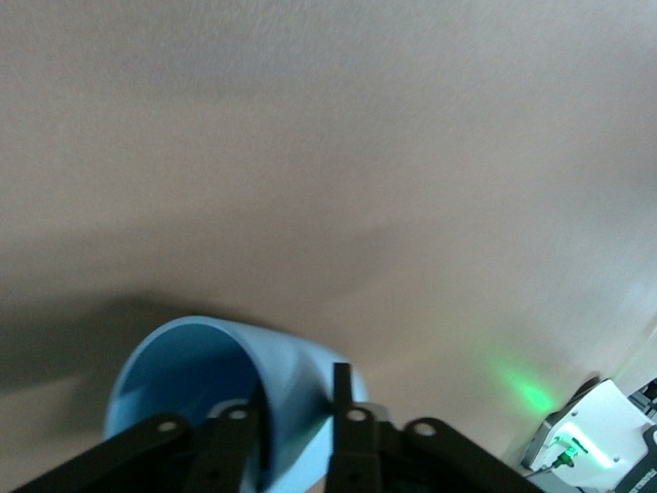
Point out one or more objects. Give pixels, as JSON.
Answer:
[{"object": "cup", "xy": [221, 394]}]

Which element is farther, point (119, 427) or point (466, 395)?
point (466, 395)

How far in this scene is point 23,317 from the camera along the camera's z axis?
0.134 m

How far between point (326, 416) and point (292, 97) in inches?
4.52

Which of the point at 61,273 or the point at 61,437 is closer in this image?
the point at 61,273

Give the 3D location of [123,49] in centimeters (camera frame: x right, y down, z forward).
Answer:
(-5.8, -5.6, 11.0)

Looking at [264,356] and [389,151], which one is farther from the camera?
[389,151]

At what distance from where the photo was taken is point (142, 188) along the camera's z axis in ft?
0.433

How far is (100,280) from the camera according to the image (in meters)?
0.141

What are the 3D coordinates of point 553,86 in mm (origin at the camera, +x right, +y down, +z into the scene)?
(118, -87, 210)

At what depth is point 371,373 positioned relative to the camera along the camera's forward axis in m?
0.260

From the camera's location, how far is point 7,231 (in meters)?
0.119

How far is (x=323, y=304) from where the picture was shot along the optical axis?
207mm

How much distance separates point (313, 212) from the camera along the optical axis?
0.567ft

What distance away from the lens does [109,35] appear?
107 millimetres

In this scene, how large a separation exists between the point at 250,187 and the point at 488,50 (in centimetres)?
12.1

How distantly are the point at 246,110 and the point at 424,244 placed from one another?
126 millimetres

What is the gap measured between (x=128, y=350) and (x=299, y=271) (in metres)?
0.079
